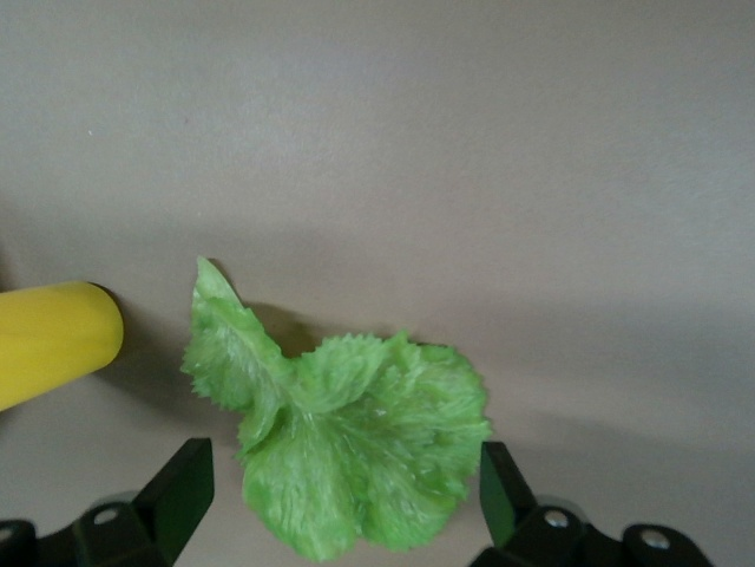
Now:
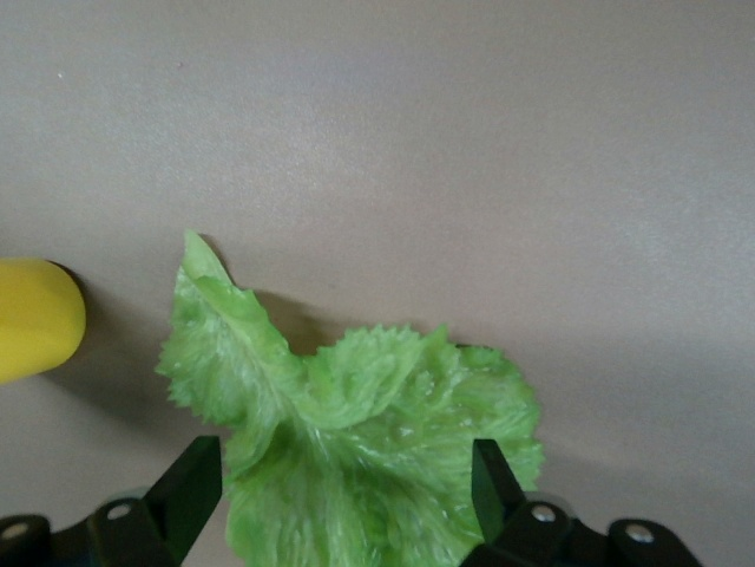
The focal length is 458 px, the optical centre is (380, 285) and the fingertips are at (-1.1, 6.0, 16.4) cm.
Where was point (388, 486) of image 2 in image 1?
[367, 455]
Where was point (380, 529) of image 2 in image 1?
[363, 489]
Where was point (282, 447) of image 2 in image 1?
[282, 427]
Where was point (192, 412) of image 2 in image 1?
[211, 401]
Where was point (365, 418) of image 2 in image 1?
[345, 404]
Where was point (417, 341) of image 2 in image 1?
[380, 345]
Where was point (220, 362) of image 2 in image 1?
[230, 361]
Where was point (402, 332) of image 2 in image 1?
[367, 338]
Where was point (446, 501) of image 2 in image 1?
[414, 466]
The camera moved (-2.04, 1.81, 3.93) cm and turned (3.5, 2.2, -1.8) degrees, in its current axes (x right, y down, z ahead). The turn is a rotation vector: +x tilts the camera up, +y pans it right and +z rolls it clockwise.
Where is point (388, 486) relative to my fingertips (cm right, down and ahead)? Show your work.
Same point in image 1: (367, 455)
Lens distortion: small
With the camera's turn undone = (367, 455) rotated by (-3.5, -2.2, 1.8) degrees = (343, 487)
Parallax in x = 343 − 388 = -45 px
Pixels from centre = 343 − 380 = -37 px
Depth = (focal length × move right − pixels from centre × move ahead) ÷ parallax = (458 × (-2.04) − (-37) × 3.93) ÷ (-45) = (-934.32 − (-145.41)) ÷ (-45) = -788.91 ÷ (-45) = 17.5 cm
Right of the camera = (x − centre x) × depth ÷ focal length = (388 − 380) × 17.5 ÷ 458 = 0.3 cm
Down from the camera = (y − centre y) × depth ÷ focal length = (486 − 285) × 17.5 ÷ 458 = 7.7 cm
Offset = (right, down, depth) − fingertips = (0.3, 7.7, 17.5) − (-1.1, 6.0, 16.4) = (1.4, 1.7, 1.1) cm
If I closed now, would that point be between the fingertips? no
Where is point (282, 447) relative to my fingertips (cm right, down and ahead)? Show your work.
Same point in image 1: (282, 427)
Lens distortion: small
With the camera's turn undone = (282, 427) rotated by (-3.5, -2.2, 1.8) degrees = (256, 456)
Parallax in x = 256 − 282 = -26 px
Pixels from centre = 256 − 380 = -124 px
Depth = (focal length × move right − pixels from centre × move ahead) ÷ parallax = (458 × (-2.04) − (-124) × 3.93) ÷ (-26) = (-934.32 − (-487.32)) ÷ (-26) = -447 ÷ (-26) = 17.2 cm
Right of the camera = (x − centre x) × depth ÷ focal length = (282 − 380) × 17.2 ÷ 458 = -3.7 cm
Down from the camera = (y − centre y) × depth ÷ focal length = (447 − 285) × 17.2 ÷ 458 = 6.1 cm
Offset = (right, down, depth) − fingertips = (-3.7, 6.1, 17.2) − (-1.1, 6.0, 16.4) = (-2.6, 0.1, 0.8) cm
If I closed now, would that point be between the fingertips? maybe
